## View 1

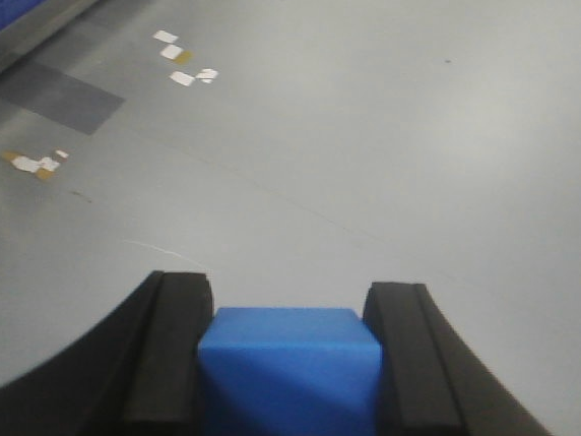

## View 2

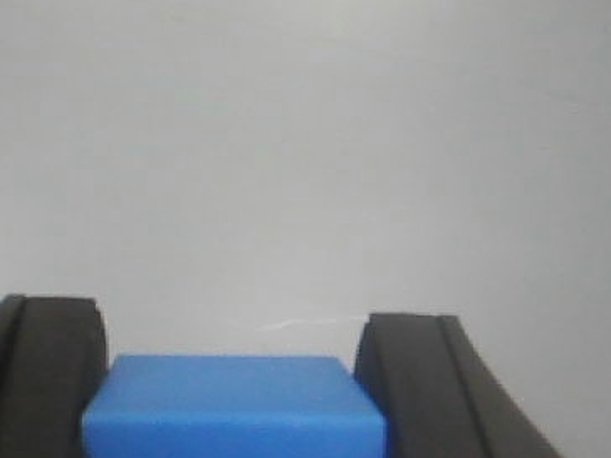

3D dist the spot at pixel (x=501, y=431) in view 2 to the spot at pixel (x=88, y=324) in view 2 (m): 0.052
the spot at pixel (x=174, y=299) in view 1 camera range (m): 0.100
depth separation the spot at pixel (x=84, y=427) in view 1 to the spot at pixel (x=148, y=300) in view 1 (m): 0.036
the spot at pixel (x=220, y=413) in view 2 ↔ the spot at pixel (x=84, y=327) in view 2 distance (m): 0.024
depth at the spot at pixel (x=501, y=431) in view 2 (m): 0.097
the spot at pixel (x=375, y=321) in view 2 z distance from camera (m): 0.113
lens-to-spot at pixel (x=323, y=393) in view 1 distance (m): 0.093
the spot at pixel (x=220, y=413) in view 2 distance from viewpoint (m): 0.095
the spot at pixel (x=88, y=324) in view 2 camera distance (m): 0.107
